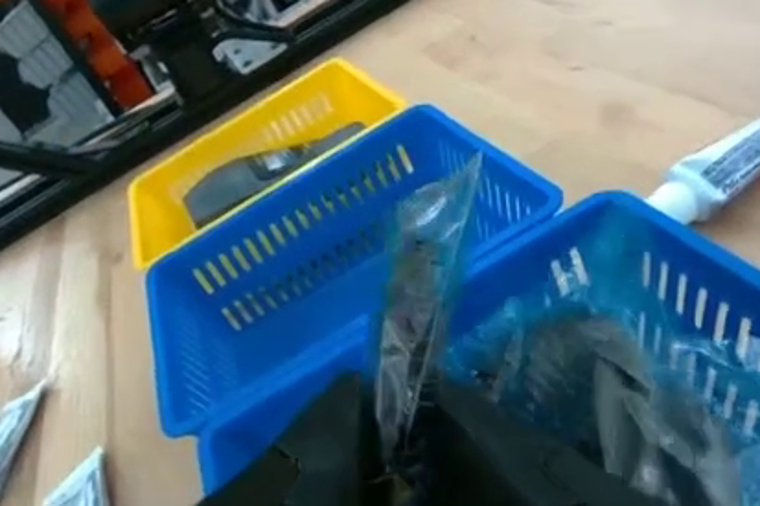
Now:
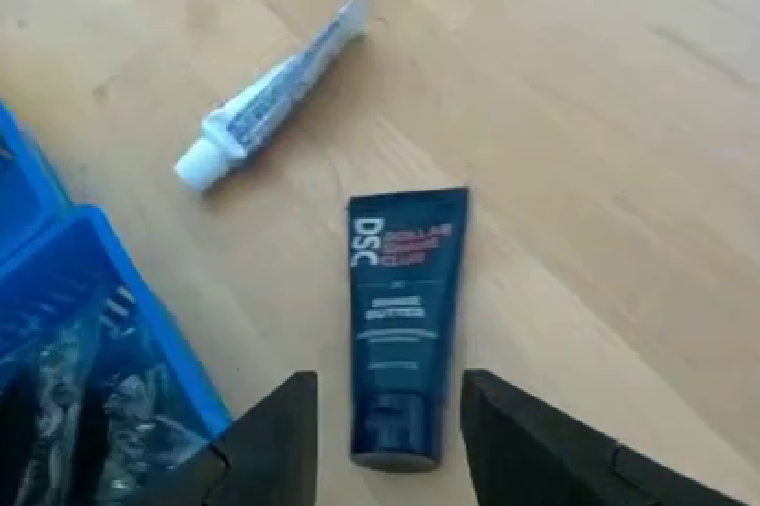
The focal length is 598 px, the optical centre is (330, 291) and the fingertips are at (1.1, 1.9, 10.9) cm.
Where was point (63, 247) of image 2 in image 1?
[588, 222]
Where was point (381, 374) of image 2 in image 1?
out of view
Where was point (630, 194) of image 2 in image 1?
out of view
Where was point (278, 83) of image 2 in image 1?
out of view
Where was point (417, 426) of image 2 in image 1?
out of view
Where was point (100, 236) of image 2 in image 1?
[636, 211]
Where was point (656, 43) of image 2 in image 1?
out of view
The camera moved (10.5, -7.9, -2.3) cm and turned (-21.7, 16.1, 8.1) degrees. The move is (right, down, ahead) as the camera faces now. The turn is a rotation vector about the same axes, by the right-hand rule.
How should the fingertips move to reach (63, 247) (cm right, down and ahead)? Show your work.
Match in image 1: (588, 222)
Lens distortion: small
Without the rotation = (588, 222) rotated by (21.7, -16.1, -8.1) degrees = (396, -43)
Disparity in x = 396 - 63 = 333 px
Pixels from centre = 396 - 330 = 66 px
Depth = (focal length × move right - pixels from centre × move ahead) / disparity = (598 × 10.5 - 66 × (-2.3)) / 333 = (6279 - (-151.8)) / 333 = 6430.8 / 333 = 19.3 cm
Right of the camera = (x - centre x) × depth / focal length = (63 - 330) × 19.3 / 598 = -8.6 cm
Down from the camera = (y - centre y) × depth / focal length = (247 - 291) × 19.3 / 598 = -1.4 cm
From the fingertips = (right, down, depth) - fingertips = (-8.6, -1.4, 19.3) - (1.1, 1.9, 10.9) = (-9.7, -3.3, 8.4) cm
Is that point where the fingertips would close? no
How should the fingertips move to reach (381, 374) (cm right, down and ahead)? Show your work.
Match in image 1: out of view, so can't triangulate
Depth ≈ 18.0 cm
Right of the camera = (x - centre x) × depth / focal length = (381 - 330) × 18.0 / 598 = 1.5 cm
Down from the camera = (y - centre y) × depth / focal length = (374 - 291) × 18.0 / 598 = 2.5 cm
From the fingertips = (right, down, depth) - fingertips = (1.5, 2.5, 18.0) - (1.1, 1.9, 10.9) = (0.4, 0.6, 7.1) cm
Is that point where the fingertips would close? no
